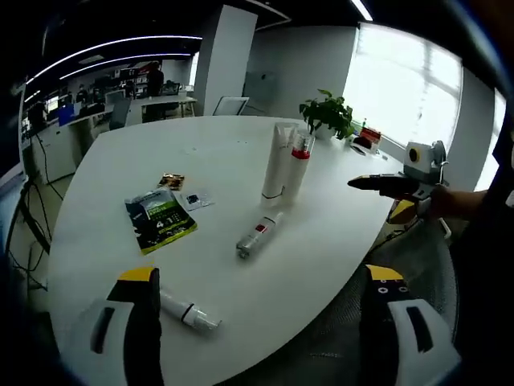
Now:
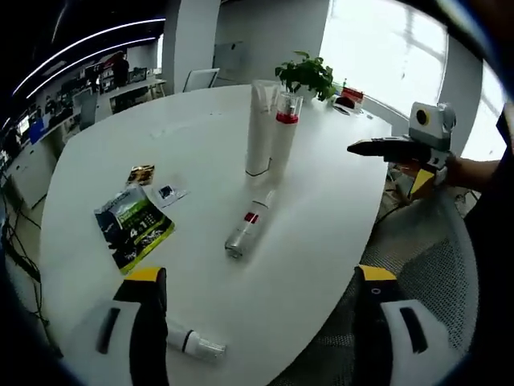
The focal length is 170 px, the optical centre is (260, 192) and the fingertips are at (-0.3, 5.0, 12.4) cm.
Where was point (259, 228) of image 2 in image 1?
[266, 238]
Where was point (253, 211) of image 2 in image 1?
[263, 224]
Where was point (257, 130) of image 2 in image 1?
[275, 162]
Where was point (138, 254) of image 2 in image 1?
[160, 242]
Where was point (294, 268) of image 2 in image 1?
[292, 273]
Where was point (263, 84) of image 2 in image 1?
[283, 125]
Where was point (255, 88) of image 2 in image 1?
[277, 127]
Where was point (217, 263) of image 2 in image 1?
[227, 259]
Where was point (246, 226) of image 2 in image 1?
[257, 234]
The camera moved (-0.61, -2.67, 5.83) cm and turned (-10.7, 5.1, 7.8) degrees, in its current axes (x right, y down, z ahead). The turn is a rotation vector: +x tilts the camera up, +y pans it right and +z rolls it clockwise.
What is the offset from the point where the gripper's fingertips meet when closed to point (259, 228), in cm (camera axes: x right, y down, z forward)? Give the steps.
In image 1: (266, 238)
Lens distortion: small
Corrected for the turn = (266, 238) rotated by (10.7, -5.1, -7.8) degrees = (255, 205)
Parallax in y = 205 − 228 = -23 px
Pixels from centre = 205 − 192 = 13 px
Depth = (focal length × move down − pixels from centre × move ahead) ÷ parallax = (170 × (-2.67) − 13 × 5.83) ÷ (-23) = (-453.9 − 75.79) ÷ (-23) = -529.69 ÷ (-23) = 23.0 cm
Right of the camera = (x − centre x) × depth ÷ focal length = (259 − 260) × 23.0 ÷ 170 = -0.1 cm
Down from the camera = (y − centre y) × depth ÷ focal length = (228 − 192) × 23.0 ÷ 170 = 4.9 cm
Offset = (right, down, depth) − fingertips = (-0.1, 4.9, 23.0) − (-0.3, 5.0, 12.4) = (0.2, -0.1, 10.6) cm
Between the fingers? no
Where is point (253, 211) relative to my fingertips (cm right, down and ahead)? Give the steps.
In image 1: (263, 224)
Lens distortion: small
Corrected for the turn = (263, 224) rotated by (10.7, -5.1, -7.8) degrees = (250, 192)
Parallax in y = 192 − 211 = -19 px
Pixels from centre = 192 − 192 = 0 px
Depth = (focal length × move down − pixels from centre × move ahead) ÷ parallax = (170 × (-2.67) − 0 × 5.83) ÷ (-19) = (-453.9 − 0) ÷ (-19) = -453.9 ÷ (-19) = 23.9 cm
Right of the camera = (x − centre x) × depth ÷ focal length = (253 − 260) × 23.9 ÷ 170 = -1.0 cm
Down from the camera = (y − centre y) × depth ÷ focal length = (211 − 192) × 23.9 ÷ 170 = 2.7 cm
Offset = (right, down, depth) − fingertips = (-1.0, 2.7, 23.9) − (-0.3, 5.0, 12.4) = (-0.7, -2.3, 11.5) cm
Between the fingers? no
